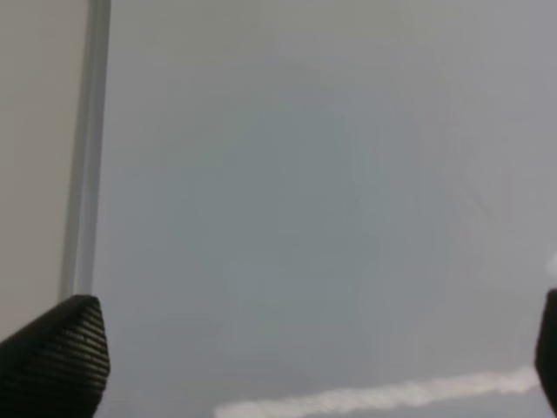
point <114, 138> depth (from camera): 18.2 inches.
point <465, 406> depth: 15.3 inches.
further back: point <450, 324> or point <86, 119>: Point <86, 119>.
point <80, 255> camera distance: 16.7 inches.
